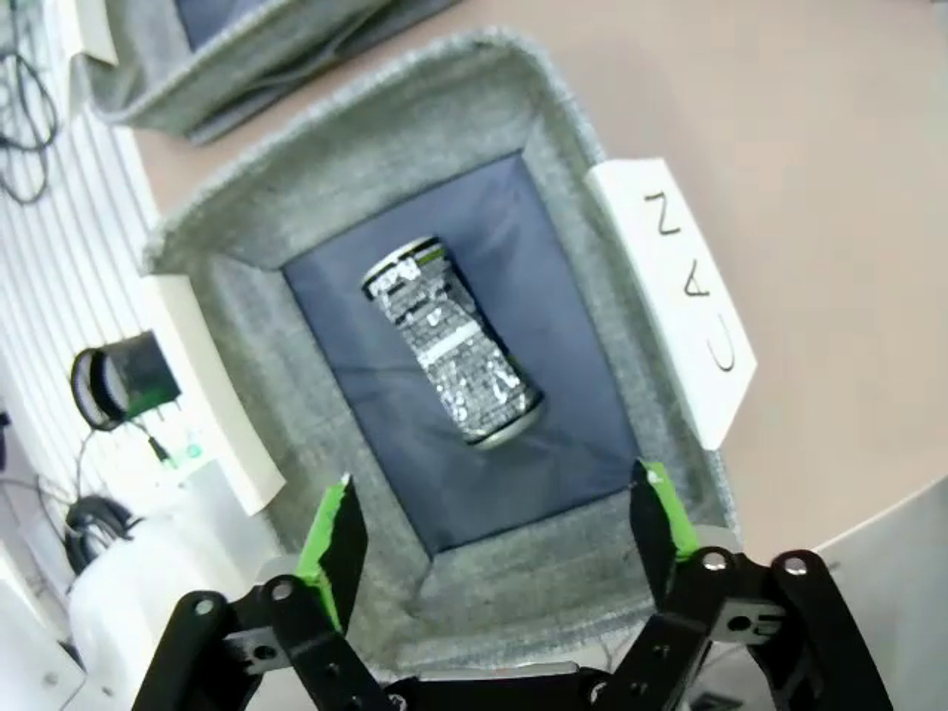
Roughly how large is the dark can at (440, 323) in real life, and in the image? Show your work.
Physical size ≈ 11.5 cm
Endpoints: (393, 252), (514, 435)
Apparent size = √((514 - 393)² + (435 - 252)²) = 219 px
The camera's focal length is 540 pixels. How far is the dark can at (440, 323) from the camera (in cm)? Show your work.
Depth = focal length · physical size / apparent size = 540 · 11.5 / 219 = 28.4 cm
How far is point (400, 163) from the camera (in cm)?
28.1
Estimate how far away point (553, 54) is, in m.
0.280
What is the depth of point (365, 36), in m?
0.273
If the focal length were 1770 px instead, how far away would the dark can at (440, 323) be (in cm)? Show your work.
Depth = focal length · physical size / apparent size = 1770 · 11.5 / 219 = 92.9 cm
